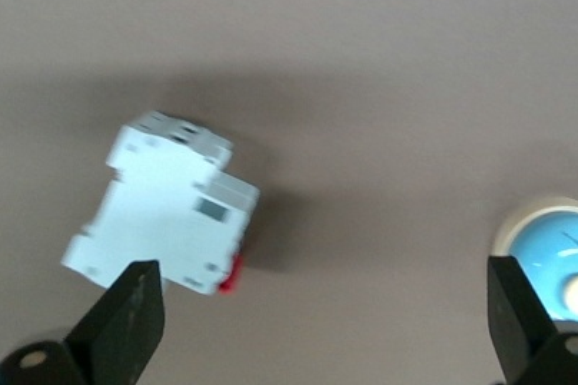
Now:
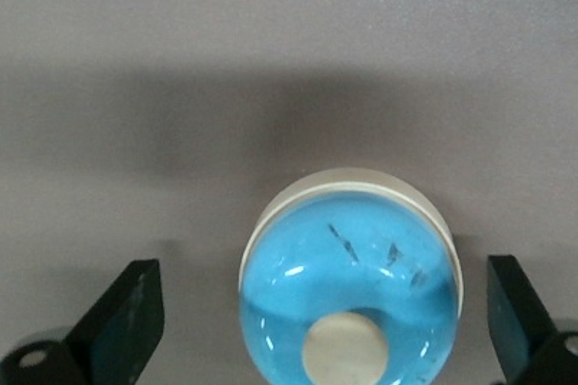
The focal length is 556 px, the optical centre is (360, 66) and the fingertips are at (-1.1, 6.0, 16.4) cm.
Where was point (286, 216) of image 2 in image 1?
[533, 228]
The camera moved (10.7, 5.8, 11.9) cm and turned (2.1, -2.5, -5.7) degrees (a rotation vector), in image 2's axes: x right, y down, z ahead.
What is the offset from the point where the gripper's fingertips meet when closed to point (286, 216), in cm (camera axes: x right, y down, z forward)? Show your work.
Match in image 1: (533, 228)
Lens distortion: small
Without the rotation = (533, 228) rotated by (-2.1, 2.5, 5.7) degrees = (544, 271)
Shift in x = 544 - 286 = 258 px
Pixels from centre = 544 - 360 = 184 px
Depth = (focal length * move right - pixels from centre * move ahead) / shift = (556 * 10.7 - 184 * 11.9) / 258 = (5949.2 - 2189.6) / 258 = 3759.6 / 258 = 14.6 cm
Right of the camera = (x - centre x) * depth / focal length = (286 - 360) * 14.6 / 556 = -1.9 cm
Down from the camera = (y - centre y) * depth / focal length = (216 - 66) * 14.6 / 556 = 3.9 cm
Offset = (right, down, depth) - fingertips = (-1.9, 3.9, 14.6) - (-1.1, 6.0, 16.4) = (-0.8, -2.1, -1.8) cm
Would the fingertips close on that exact spot? no
